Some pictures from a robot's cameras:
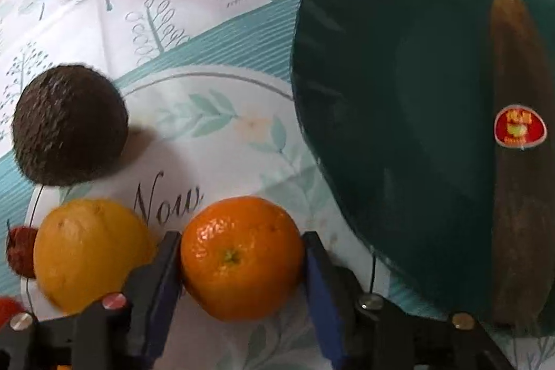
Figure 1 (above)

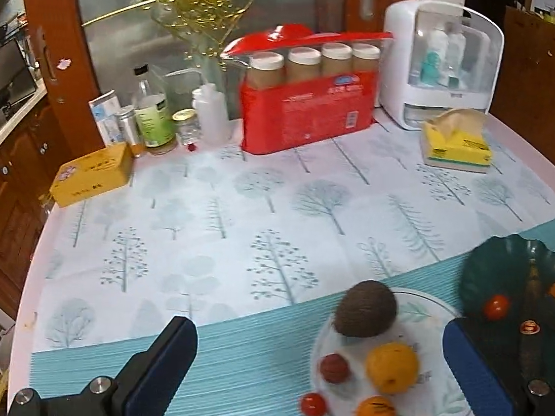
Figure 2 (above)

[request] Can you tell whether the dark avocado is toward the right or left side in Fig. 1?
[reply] Left
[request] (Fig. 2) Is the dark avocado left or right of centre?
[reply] Right
